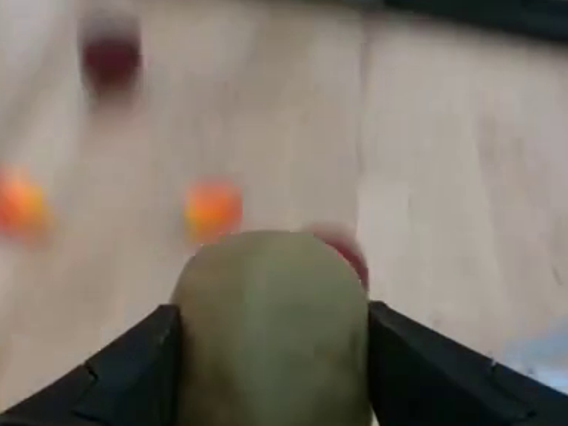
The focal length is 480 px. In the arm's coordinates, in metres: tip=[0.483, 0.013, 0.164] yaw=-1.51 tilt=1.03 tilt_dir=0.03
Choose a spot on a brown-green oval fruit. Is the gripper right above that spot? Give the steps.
Brown-green oval fruit: at (269, 360)
Spot straight below the gripper: (268, 323)
Error right in the image ≈ -0.003 m
Error up in the image ≈ -0.015 m
Image right, in the arm's axes = (cos(yaw), sin(yaw)) = (cos(-1.51), sin(-1.51)) = (0.061, -0.998)
Image up, in the arm's axes = (-sin(yaw), cos(yaw)) = (0.998, 0.061)
Move = error right × image right + error up × image up = -0.003 × (0.061, -0.998) + (-0.015) × (0.998, 0.061) = (-0.015, 0.002) m
New position = tip + move = (0.483, 0.013) + (-0.015, 0.002) = (0.468, 0.015) m
Length of the move = √((-0.015)² + 0.002²) = 0.015 m
Lined up (within 0.02 m)? 0.015 < 0.02, so yes
